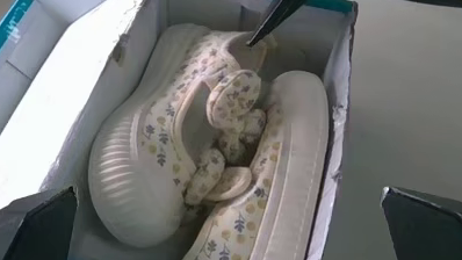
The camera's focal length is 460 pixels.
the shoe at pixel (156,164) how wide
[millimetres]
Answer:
About 69 millimetres
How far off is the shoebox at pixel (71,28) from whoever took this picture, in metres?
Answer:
About 0.347 metres
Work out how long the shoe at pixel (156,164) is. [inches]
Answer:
About 5.8 inches
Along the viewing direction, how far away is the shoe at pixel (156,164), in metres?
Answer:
About 0.253 metres
